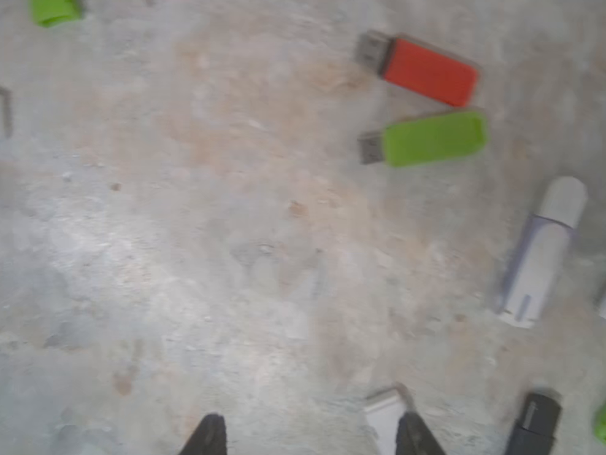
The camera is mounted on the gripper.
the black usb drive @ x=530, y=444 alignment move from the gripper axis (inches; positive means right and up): (+4, -4)
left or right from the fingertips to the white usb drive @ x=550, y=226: right
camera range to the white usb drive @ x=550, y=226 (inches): 7
